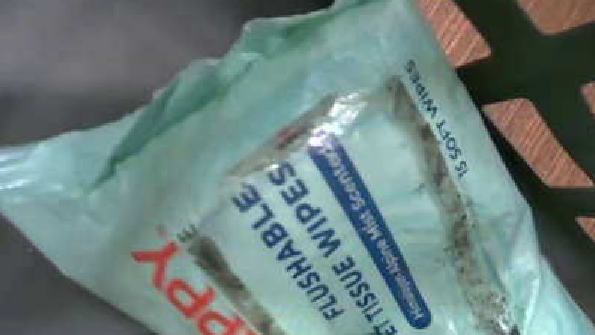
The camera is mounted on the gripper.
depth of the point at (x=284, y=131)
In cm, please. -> 7.2 cm
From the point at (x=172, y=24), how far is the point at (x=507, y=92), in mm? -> 67 mm
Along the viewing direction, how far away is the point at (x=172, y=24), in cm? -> 10.1 cm
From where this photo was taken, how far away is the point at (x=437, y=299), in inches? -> 3.2 in
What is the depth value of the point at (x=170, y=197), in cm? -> 7.3 cm
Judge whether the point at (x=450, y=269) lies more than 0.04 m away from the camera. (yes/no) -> yes
